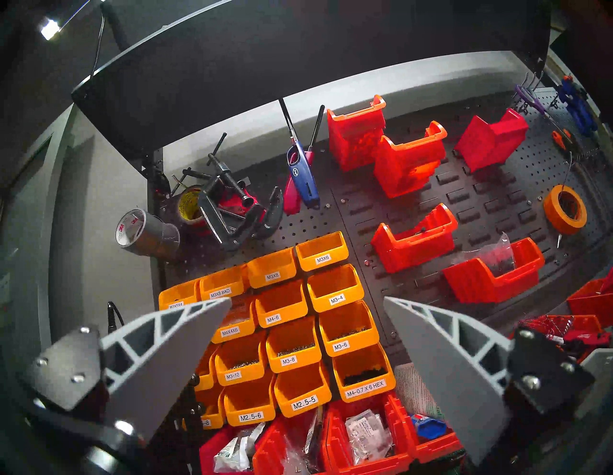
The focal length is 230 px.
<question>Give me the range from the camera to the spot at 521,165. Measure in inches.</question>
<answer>roughly 19.3 inches</answer>
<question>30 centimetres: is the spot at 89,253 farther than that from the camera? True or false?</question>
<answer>true</answer>
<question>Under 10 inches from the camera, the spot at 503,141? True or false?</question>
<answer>false</answer>
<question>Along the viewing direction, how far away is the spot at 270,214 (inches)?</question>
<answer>roughly 16.0 inches</answer>
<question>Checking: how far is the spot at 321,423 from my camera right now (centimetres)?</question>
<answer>roughly 32.3 centimetres</answer>
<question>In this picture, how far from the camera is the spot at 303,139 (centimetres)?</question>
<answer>roughly 74.5 centimetres</answer>
